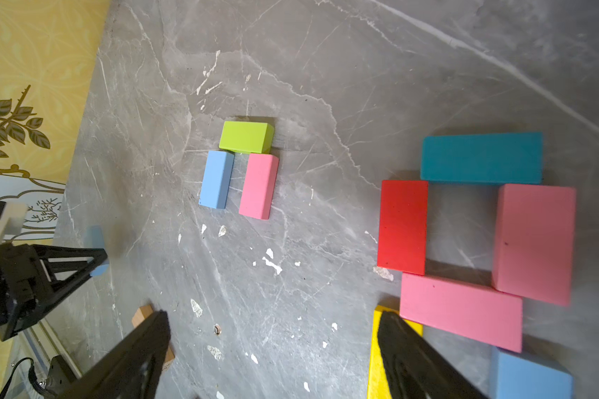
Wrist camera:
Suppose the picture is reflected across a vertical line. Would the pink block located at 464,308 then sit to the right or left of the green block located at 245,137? left
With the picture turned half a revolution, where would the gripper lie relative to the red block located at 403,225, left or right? right
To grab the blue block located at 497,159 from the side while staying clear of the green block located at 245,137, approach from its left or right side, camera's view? right
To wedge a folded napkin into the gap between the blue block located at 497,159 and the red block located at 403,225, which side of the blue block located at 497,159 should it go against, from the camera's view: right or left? left
